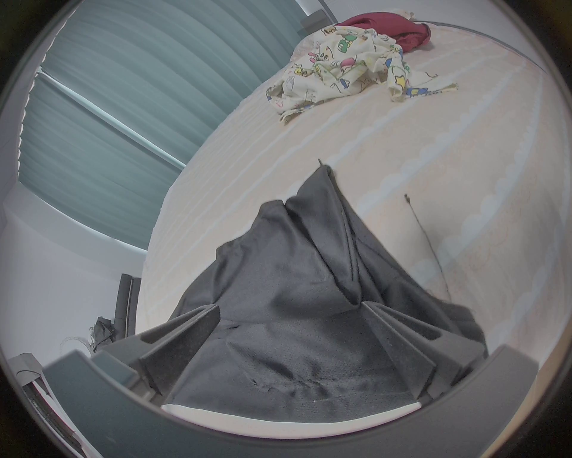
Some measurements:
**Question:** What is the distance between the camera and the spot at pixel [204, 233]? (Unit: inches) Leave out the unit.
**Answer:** 12.4

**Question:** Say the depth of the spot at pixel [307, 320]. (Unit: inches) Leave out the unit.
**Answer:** 4.4

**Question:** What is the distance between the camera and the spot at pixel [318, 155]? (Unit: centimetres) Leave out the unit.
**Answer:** 19.8

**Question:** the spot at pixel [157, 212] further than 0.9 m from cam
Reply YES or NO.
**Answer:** YES

